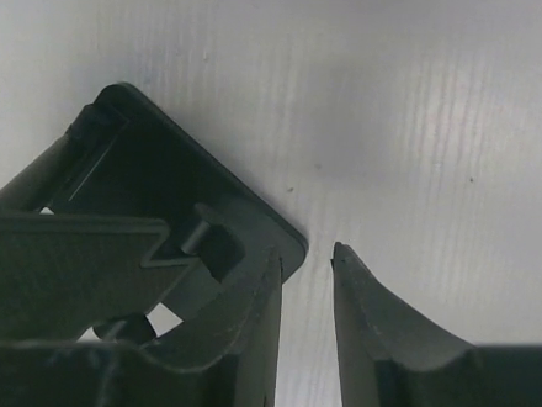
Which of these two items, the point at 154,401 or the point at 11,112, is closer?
the point at 154,401

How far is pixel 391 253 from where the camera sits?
8.34 inches

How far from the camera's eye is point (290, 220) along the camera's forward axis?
21.6 centimetres

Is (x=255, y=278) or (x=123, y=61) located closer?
(x=255, y=278)

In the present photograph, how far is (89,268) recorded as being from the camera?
0.14 m

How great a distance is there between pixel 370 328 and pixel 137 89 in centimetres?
16.5

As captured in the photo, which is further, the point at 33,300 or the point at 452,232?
the point at 452,232

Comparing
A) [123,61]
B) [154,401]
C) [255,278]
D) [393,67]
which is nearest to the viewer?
[154,401]

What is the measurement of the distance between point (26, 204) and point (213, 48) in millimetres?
93

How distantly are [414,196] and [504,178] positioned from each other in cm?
3.8

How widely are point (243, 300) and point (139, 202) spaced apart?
0.13 metres

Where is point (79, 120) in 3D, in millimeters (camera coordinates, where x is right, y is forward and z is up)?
(-79, 205, 35)

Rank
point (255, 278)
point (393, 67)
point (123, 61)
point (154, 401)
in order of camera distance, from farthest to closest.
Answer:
point (123, 61) > point (393, 67) > point (255, 278) > point (154, 401)

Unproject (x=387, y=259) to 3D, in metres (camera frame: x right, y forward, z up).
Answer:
(0.053, 0.213, -0.025)

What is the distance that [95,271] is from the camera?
146 mm

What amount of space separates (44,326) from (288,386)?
13.6 centimetres

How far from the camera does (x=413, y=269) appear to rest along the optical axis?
21.2 cm

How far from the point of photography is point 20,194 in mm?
167

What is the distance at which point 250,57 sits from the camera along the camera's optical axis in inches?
7.86

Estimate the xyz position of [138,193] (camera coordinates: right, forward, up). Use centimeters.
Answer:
(-5.8, 21.8, 0.5)

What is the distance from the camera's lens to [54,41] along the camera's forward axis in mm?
213

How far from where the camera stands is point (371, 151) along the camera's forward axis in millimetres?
201

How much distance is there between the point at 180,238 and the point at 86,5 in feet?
0.35
